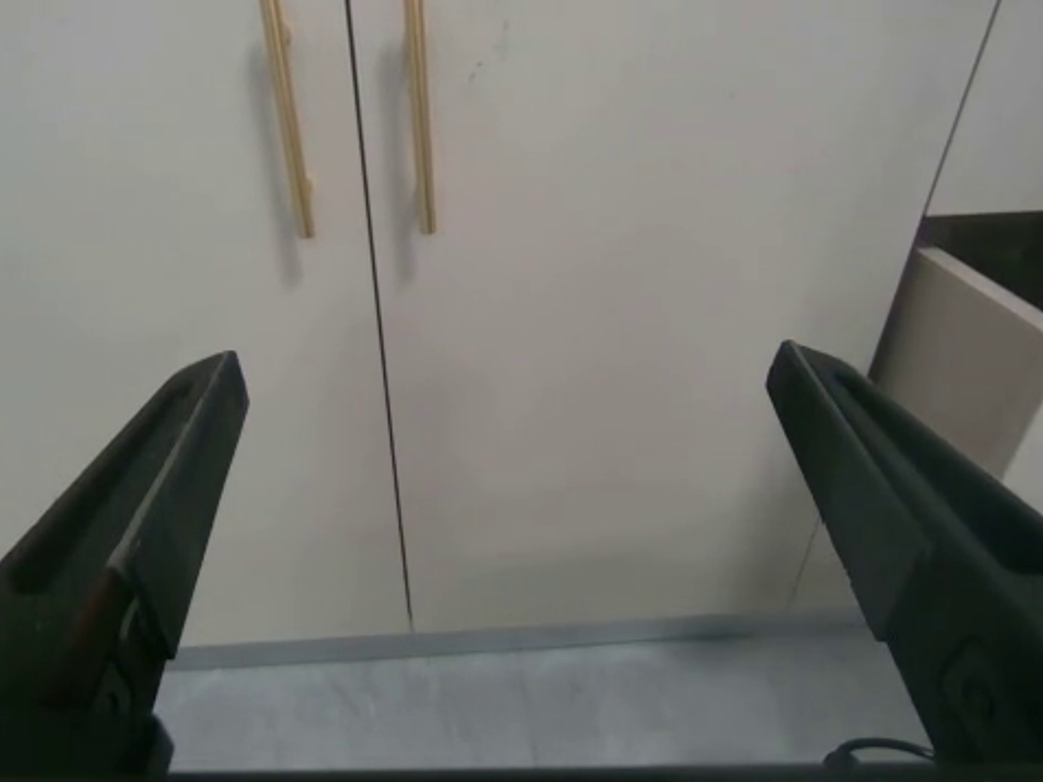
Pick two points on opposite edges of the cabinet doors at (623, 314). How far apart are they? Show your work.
Physical size ~ 39.6 cm
Endpoints: (384, 314), (886, 314)
Apparent size = 886 - 384 = 502 px
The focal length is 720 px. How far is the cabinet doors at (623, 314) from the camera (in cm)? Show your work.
Depth = focal length * physical size / apparent size = 720 * 39.6 / 502 = 56.8 cm
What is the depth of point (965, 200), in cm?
51.6
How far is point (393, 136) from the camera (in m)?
0.458
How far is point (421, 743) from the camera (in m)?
0.753
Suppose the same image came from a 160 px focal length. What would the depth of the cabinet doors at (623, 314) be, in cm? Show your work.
Depth = focal length * physical size / apparent size = 160 * 39.6 / 502 = 12.6 cm
